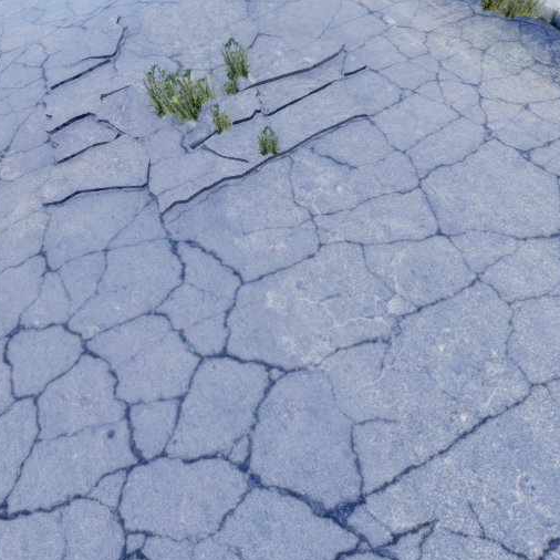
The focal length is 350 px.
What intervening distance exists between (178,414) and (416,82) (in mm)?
4054

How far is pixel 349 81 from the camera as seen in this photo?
13.0ft

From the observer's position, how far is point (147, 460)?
2.39 metres

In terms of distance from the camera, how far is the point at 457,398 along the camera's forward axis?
2.33 m

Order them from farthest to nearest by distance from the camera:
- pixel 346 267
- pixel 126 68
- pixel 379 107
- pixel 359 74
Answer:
1. pixel 126 68
2. pixel 359 74
3. pixel 379 107
4. pixel 346 267

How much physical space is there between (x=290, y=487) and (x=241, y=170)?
2.65 metres

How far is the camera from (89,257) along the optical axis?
3216mm

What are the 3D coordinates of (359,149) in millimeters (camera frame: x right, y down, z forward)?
(788, -1296, 3448)

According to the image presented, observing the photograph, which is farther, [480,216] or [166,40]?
[166,40]

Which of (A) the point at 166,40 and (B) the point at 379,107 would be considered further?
(A) the point at 166,40

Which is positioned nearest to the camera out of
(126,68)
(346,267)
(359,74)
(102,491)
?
(102,491)

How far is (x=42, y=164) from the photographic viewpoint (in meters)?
3.88

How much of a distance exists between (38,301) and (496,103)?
475 cm

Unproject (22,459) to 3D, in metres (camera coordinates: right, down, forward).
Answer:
(-1.74, 1.21, 2.48)

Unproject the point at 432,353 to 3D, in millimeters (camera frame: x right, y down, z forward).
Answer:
(1064, 509, 2479)

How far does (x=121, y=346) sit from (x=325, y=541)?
6.26 ft

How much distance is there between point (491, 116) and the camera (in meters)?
3.45

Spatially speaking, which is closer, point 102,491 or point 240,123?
point 102,491

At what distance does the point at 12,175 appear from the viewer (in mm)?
3854

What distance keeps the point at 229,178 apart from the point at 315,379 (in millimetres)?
2038

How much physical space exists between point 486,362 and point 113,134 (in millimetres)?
4218

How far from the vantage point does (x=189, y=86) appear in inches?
148

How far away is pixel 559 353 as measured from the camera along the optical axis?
2.38m
